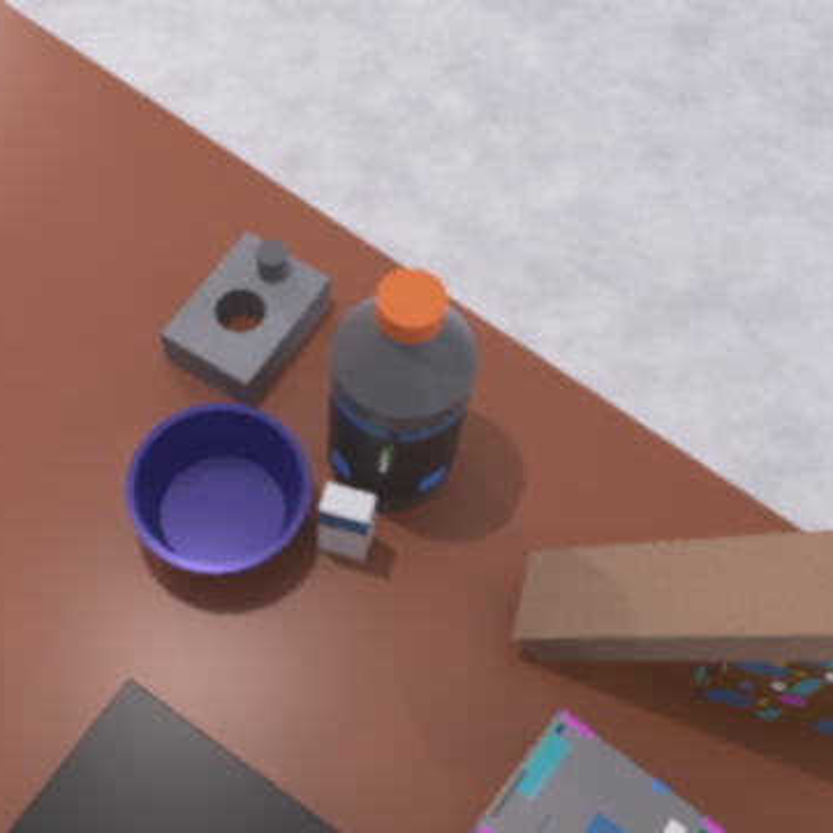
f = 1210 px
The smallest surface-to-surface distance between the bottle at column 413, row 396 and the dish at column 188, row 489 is 15 millimetres.
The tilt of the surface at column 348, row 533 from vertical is 0°.
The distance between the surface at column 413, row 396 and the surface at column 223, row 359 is 143 millimetres.
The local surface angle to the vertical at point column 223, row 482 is 90°.
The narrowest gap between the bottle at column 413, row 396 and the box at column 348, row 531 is 14 millimetres.
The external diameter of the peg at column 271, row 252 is 17 millimetres.
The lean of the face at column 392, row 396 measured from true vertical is 34°.
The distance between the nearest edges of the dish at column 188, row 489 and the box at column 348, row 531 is 7 millimetres.
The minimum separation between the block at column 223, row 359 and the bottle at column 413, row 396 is 44 millimetres.
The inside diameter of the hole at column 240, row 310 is 28 millimetres.
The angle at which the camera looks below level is 62°.
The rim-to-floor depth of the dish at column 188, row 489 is 35 millimetres.
